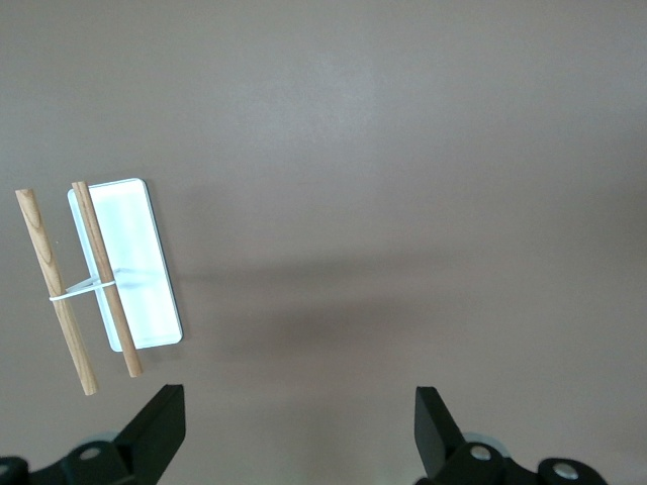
For the rack near x=106, y=283, what's the left/right correction for the gripper?
[A] left by 0.243m
[B] right by 0.243m
Answer:
A
Along the gripper's forward direction, how far do the fingertips have left to the rack near x=106, y=283?
[A] 0.283m
[B] 0.065m
[C] 0.135m
[D] 0.031m
Answer:
A
